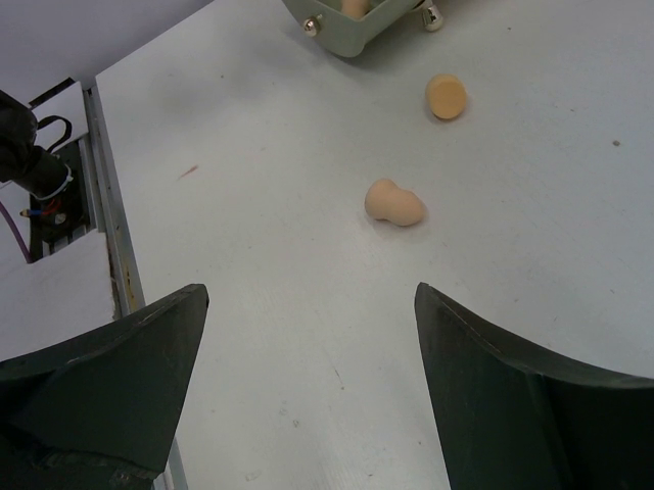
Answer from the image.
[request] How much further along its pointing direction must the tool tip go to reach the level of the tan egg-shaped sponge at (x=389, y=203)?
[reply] 0.186 m
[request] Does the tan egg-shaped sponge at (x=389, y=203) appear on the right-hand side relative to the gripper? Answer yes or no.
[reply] yes
